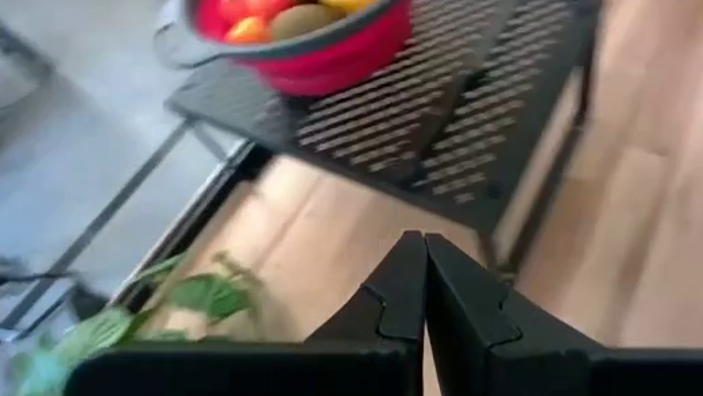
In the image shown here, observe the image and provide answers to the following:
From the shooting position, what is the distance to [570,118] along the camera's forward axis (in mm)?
423

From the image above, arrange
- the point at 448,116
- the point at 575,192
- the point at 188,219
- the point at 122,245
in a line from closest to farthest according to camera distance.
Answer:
the point at 448,116 → the point at 575,192 → the point at 188,219 → the point at 122,245

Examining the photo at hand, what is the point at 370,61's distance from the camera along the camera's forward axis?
1.023 ft

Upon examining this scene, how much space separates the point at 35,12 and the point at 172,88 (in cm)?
181.4

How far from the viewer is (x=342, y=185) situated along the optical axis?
1.541 feet

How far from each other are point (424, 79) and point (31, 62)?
3143 mm

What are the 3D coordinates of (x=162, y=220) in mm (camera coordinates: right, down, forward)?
(-727, 87, 1745)

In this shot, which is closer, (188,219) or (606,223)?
(606,223)

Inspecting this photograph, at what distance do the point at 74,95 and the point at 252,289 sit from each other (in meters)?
2.60

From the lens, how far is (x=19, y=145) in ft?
7.75

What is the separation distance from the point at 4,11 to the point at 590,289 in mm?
4355

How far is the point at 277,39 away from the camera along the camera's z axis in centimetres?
30.1

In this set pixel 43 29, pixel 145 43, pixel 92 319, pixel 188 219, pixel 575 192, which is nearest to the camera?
pixel 92 319

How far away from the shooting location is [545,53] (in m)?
0.30

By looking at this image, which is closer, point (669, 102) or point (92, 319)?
point (92, 319)

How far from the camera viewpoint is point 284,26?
302 millimetres

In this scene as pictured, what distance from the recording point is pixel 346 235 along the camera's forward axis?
437mm

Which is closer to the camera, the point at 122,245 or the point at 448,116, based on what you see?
the point at 448,116

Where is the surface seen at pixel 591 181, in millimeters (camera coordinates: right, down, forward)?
(220, -15, 383)

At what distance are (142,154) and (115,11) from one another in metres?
1.45

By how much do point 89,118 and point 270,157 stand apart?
7.227 feet

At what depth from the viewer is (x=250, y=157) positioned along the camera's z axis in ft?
1.68

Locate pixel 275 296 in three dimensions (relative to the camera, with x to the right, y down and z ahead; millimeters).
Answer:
(-71, 94, 426)
